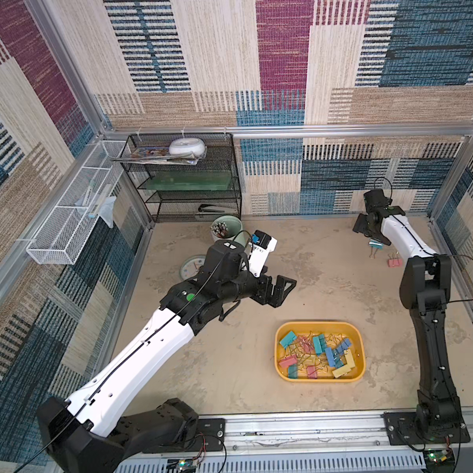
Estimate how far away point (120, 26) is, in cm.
73.9
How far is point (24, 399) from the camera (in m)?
0.662
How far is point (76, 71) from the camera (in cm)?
80.3
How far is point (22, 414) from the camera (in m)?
0.656
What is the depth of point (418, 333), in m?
0.694
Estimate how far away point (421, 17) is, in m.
0.739
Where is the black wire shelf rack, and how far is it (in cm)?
(180, 177), 101.1 cm
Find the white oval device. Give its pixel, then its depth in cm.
(183, 147), 90.5 cm
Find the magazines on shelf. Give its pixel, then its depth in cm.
(139, 154), 92.7 cm
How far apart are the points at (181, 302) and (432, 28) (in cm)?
88.8
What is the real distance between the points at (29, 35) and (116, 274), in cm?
68.4
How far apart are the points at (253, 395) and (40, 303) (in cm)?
57.6
